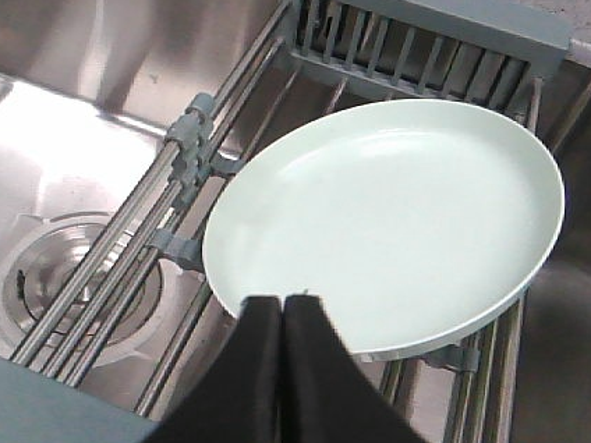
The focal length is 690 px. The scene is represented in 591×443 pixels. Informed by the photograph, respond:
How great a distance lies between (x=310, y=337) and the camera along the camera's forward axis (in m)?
0.100

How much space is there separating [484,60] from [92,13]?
12.14 inches

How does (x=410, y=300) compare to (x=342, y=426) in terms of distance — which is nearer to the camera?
(x=342, y=426)

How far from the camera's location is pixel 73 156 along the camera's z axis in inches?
22.77

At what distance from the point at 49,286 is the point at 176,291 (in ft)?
0.296

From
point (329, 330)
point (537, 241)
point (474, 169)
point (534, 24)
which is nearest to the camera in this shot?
point (329, 330)

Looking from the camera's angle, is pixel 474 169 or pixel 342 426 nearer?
pixel 342 426

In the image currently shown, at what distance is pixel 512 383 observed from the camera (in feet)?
0.998

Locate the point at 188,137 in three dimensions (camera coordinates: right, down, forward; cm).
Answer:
(-5.6, -4.5, 36.3)

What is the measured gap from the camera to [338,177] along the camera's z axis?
408 millimetres

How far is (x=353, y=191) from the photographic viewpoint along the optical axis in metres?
0.399

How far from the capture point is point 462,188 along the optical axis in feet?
1.247

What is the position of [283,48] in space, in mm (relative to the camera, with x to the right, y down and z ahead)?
(-8, -124, 485)

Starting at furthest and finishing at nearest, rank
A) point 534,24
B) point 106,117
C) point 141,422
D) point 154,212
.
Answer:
point 106,117
point 534,24
point 154,212
point 141,422

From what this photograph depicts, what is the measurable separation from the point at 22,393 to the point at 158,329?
246 mm

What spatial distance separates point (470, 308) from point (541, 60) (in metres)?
0.212

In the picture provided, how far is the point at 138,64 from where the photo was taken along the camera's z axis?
56.7cm

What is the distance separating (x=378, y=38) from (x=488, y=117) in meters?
0.116

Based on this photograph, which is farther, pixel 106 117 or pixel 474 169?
pixel 106 117

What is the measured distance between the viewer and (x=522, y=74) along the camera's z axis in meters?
0.464

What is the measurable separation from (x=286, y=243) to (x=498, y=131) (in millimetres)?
134

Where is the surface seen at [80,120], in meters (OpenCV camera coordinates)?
(-0.189, -0.089, 0.604)

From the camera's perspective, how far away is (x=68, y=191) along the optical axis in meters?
0.556
